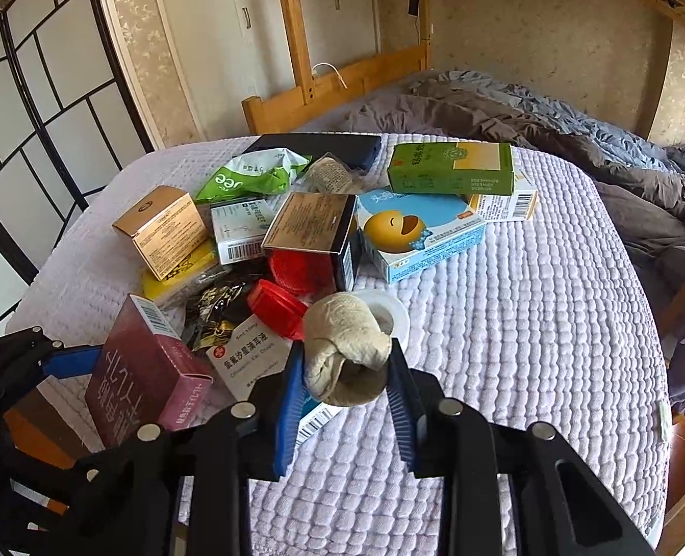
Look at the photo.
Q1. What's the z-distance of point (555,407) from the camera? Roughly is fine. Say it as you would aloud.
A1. one hundred forty-four millimetres

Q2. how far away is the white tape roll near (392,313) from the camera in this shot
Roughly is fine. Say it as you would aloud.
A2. one hundred eighty-three millimetres

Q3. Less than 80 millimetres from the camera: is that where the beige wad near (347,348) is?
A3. no

